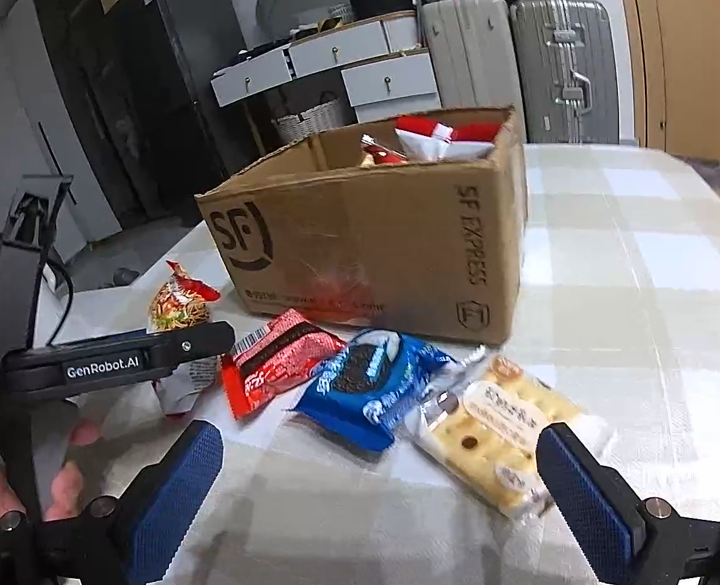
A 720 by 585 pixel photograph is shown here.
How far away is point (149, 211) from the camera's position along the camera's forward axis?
2282mm

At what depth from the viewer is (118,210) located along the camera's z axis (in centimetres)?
240.9

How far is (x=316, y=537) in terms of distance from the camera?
0.501ft

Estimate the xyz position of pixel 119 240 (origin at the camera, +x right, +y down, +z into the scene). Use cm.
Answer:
(-187.4, -43.8, 256.4)

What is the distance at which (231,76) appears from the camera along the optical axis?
1.438m

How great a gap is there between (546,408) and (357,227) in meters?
0.129

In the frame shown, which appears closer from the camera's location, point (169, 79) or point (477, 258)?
point (477, 258)

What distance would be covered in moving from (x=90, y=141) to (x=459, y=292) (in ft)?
9.483

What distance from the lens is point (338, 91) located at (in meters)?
1.634

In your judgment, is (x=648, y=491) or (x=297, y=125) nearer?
(x=648, y=491)

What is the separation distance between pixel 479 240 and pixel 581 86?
4.166 ft

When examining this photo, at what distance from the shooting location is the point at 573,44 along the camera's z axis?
920mm

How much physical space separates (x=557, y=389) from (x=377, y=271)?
11.6 centimetres

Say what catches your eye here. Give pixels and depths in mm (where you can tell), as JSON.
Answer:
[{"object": "held bag", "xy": [178, 300]}, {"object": "pale yellow biscuit pack", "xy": [504, 431], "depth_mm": 159}, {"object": "wooden door", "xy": [699, 12]}, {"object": "box", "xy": [379, 250], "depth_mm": 194}, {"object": "red packet", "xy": [278, 362], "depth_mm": 217}, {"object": "blue Oreo pack", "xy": [374, 381], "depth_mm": 192}]

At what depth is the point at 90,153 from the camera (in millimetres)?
2120

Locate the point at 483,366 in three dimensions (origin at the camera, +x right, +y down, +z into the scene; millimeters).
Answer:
(65, 39, 194)

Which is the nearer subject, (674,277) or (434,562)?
(434,562)

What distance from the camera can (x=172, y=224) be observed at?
227.0cm
